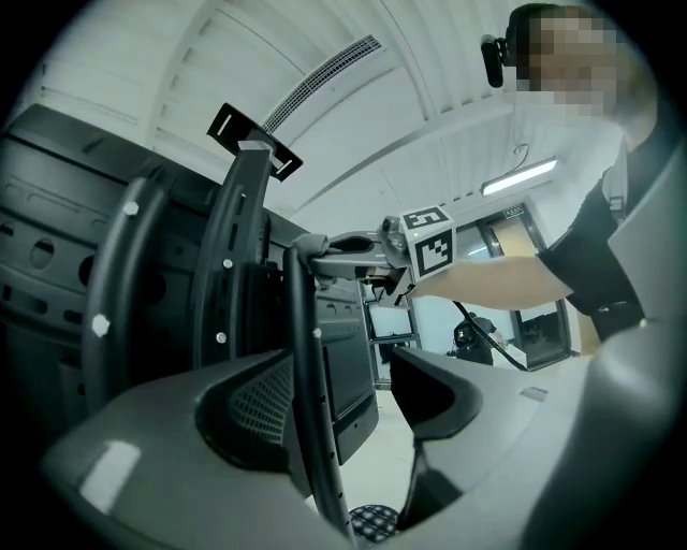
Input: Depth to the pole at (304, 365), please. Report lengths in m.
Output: Its depth is about 0.193m.
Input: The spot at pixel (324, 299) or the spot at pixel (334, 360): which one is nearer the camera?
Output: The spot at pixel (324, 299) is the nearer one.
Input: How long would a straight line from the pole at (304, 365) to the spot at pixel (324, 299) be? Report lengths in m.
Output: Roughly 0.158m.
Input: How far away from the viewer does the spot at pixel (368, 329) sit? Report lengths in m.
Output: Somewhere near 3.334m.
